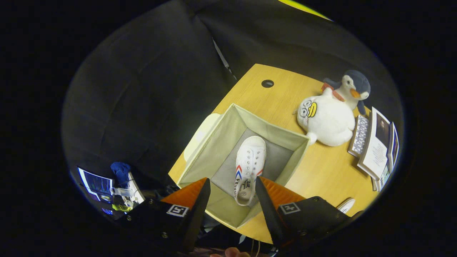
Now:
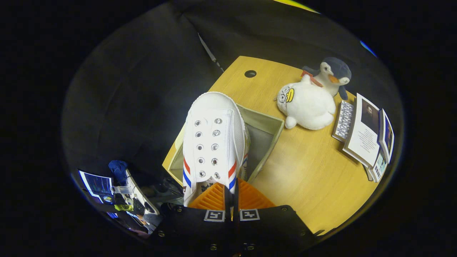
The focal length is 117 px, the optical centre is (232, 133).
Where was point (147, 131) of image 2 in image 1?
[154, 136]
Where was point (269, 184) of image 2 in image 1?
hidden
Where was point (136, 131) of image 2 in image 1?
[142, 136]
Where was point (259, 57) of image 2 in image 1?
[275, 66]
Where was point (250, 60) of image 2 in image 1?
[266, 69]
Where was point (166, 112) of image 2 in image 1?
[176, 119]
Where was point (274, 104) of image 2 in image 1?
[293, 118]
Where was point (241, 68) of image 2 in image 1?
[258, 77]
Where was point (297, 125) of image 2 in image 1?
[316, 141]
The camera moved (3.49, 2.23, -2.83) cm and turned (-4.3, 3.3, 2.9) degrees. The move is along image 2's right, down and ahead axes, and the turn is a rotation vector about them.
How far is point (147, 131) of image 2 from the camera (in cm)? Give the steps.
Same point in image 1: (154, 136)
Lens distortion: too large to triangulate
Depth: about 72.8 cm
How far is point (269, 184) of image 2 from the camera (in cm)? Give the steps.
Same point in image 1: hidden, so can't triangulate
Depth: about 34.3 cm
